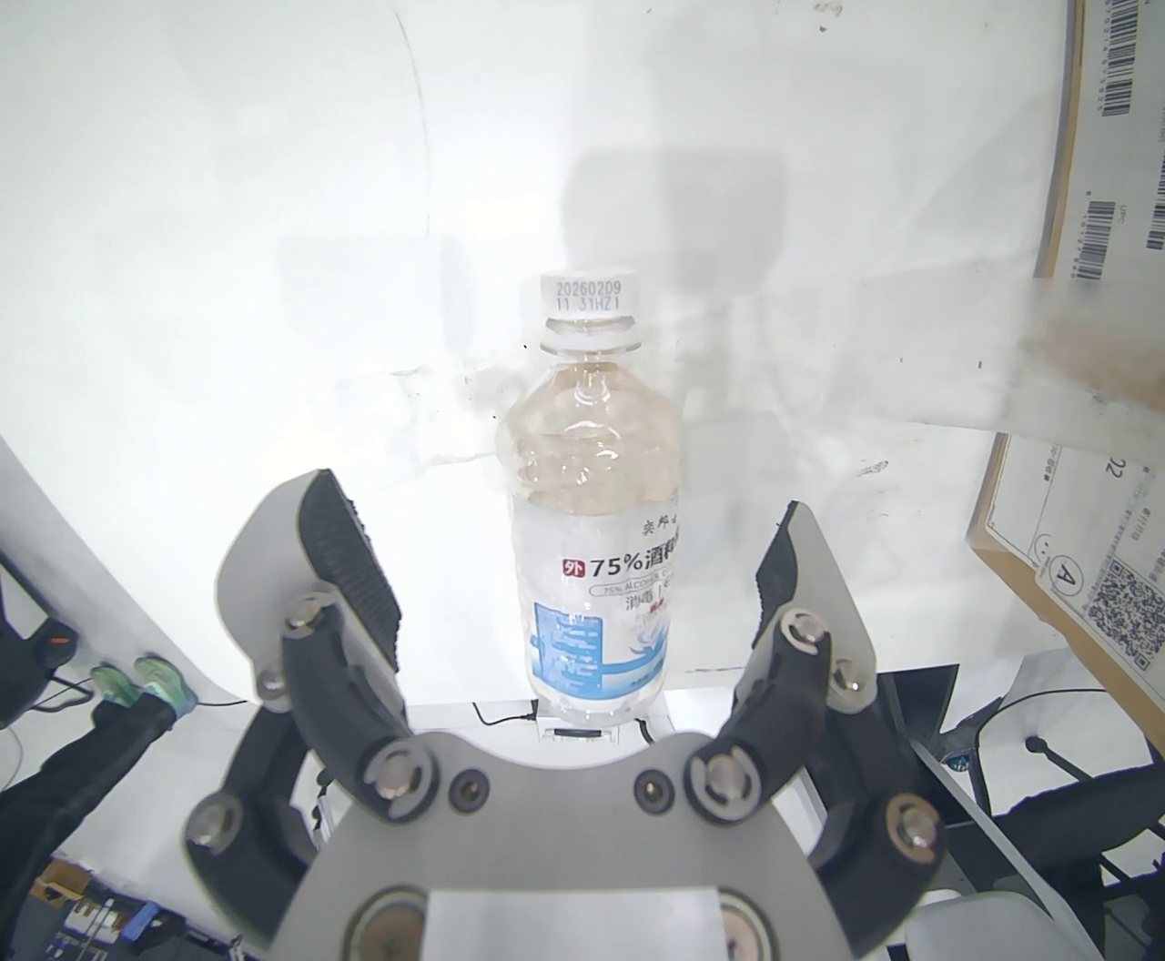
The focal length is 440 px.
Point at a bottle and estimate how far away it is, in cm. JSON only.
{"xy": [588, 451], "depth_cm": 13.1}
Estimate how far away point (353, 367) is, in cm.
18.0
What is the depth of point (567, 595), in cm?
15.0
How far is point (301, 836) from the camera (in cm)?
6.5
